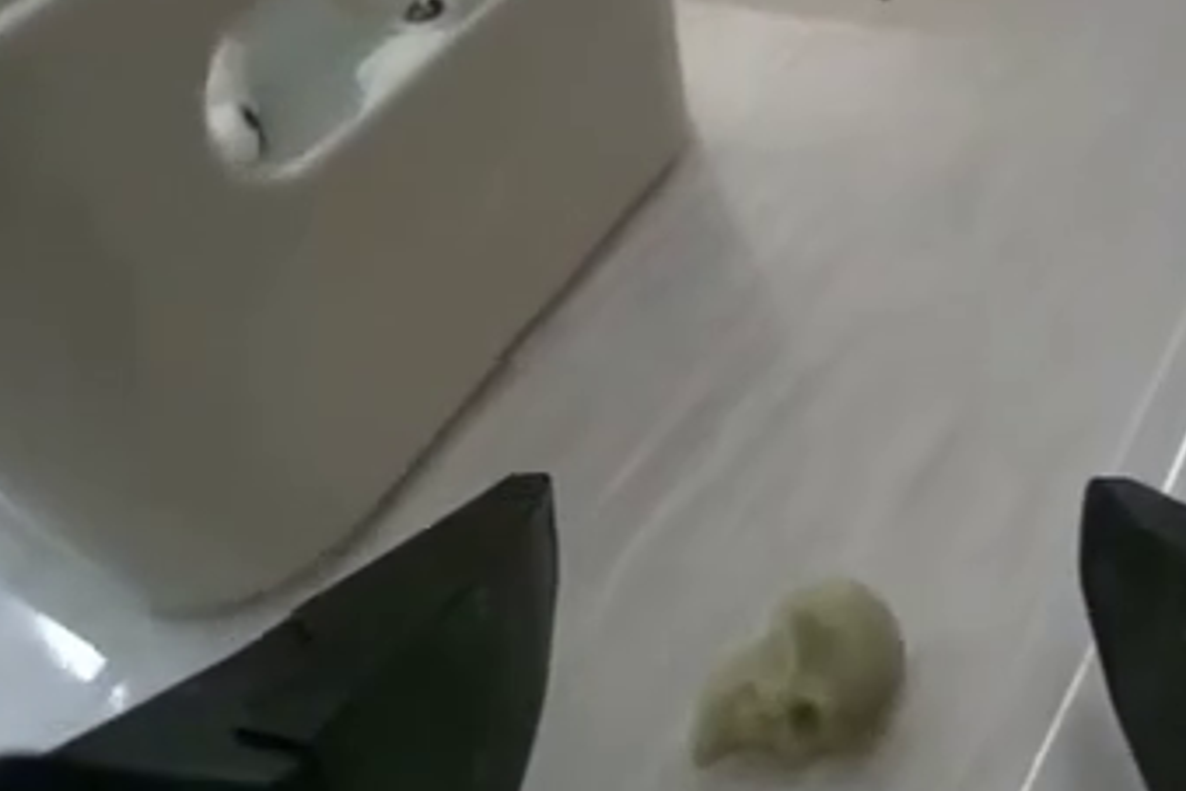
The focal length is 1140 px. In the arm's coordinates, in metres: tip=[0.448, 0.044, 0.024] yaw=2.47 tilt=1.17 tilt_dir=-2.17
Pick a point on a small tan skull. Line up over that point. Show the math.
Small tan skull: pixel (806, 670)
Going straight down, the gripper lands at: (841, 617)
Error right in the image ≈ -0.004 m
Error up in the image ≈ -0.005 m
Image right, in the arm's axes = (cos(yaw), sin(yaw)) = (cos(2.47), sin(2.47)) = (-0.783, 0.622)
Image up, in the arm's axes = (-sin(yaw), cos(yaw)) = (-0.622, -0.783)
Move = error right · image right + error up · image up = -0.004 · (-0.783, 0.622) + (-0.005) · (-0.622, -0.783) = (0.006, 0.001) m
Target = tip + move = (0.448, 0.044) + (0.006, 0.001) = (0.454, 0.045) m
Distance to move = √(0.006² + 0.001²) = 0.006 m
Lined up before the move (within 0.02 m)? 0.006 < 0.02, so yes
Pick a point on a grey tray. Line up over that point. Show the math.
Grey tray: pixel (120, 215)
Going straight down, the gripper lands at: (841, 617)
Error right in the image ≈ -0.063 m
Error up in the image ≈ 0.019 m
Image right, in the arm's axes = (cos(yaw), sin(yaw)) = (cos(2.47), sin(2.47)) = (-0.783, 0.622)
Image up, in the arm's axes = (-sin(yaw), cos(yaw)) = (-0.622, -0.783)
Move = error right · image right + error up · image up = -0.063 · (-0.783, 0.622) + 0.019 · (-0.622, -0.783) = (0.038, -0.054) m
Target = tip + move = (0.448, 0.044) + (0.038, -0.054) = (0.486, -0.010) m
Distance to move = √(0.038² + (-0.054)²) = 0.066 m
Lined up before the move (within 0.02 m)? 0.066 ≥ 0.02, so no
